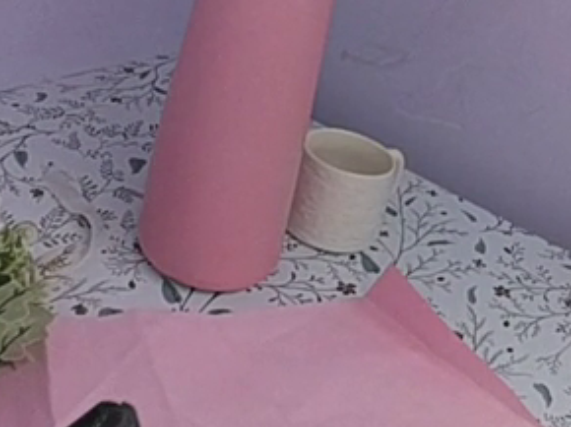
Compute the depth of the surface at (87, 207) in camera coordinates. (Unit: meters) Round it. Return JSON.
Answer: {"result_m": 0.59}
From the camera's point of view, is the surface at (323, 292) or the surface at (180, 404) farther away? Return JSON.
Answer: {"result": "surface at (323, 292)"}
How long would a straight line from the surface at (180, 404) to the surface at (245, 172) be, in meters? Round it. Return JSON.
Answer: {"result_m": 0.17}
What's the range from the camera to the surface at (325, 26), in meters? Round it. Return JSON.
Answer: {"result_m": 0.45}
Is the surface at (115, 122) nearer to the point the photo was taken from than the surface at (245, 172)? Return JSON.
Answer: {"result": false}
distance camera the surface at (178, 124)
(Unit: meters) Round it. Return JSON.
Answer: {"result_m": 0.48}
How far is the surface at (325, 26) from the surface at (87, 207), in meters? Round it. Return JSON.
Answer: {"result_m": 0.28}
